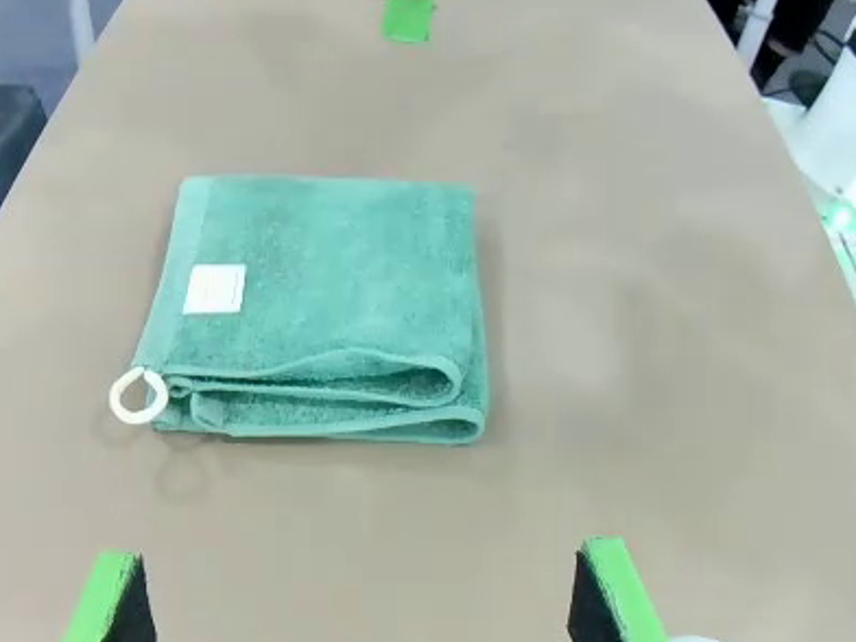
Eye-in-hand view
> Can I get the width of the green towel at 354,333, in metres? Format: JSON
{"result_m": 0.180}
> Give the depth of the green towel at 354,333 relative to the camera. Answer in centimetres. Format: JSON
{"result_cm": 41.5}
